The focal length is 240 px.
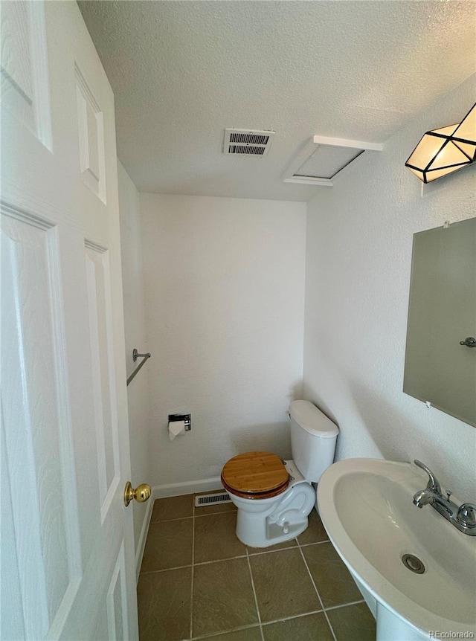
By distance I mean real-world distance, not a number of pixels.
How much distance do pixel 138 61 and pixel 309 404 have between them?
192cm

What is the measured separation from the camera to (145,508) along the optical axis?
1634mm

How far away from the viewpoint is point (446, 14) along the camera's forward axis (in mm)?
629

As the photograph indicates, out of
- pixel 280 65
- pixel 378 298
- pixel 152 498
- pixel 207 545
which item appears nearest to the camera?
pixel 280 65

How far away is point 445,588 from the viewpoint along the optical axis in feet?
2.30

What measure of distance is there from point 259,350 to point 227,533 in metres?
1.24

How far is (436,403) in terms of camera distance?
35.8 inches

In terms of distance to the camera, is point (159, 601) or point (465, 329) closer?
point (465, 329)

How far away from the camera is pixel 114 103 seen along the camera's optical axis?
904 mm

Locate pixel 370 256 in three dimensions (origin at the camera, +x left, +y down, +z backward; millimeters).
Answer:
(-663, -323, -1230)

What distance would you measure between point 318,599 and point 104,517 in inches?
54.4

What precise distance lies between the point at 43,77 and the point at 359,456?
173cm

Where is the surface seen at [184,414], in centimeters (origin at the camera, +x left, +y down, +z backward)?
(41, 73, -189)

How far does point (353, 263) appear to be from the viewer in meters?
1.36

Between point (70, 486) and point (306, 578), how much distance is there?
1.61m

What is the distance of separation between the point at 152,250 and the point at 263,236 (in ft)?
2.70

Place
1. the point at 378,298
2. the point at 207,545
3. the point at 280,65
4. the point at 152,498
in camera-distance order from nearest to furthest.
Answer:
the point at 280,65 → the point at 378,298 → the point at 207,545 → the point at 152,498

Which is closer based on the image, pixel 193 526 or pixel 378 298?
pixel 378 298

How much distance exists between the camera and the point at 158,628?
1163mm

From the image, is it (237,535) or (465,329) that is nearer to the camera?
(465,329)

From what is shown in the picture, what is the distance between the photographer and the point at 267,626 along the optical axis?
45.9 inches

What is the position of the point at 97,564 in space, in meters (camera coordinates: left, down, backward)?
(0.32, 0.55, -0.55)

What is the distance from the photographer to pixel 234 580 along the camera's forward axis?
1.35 m
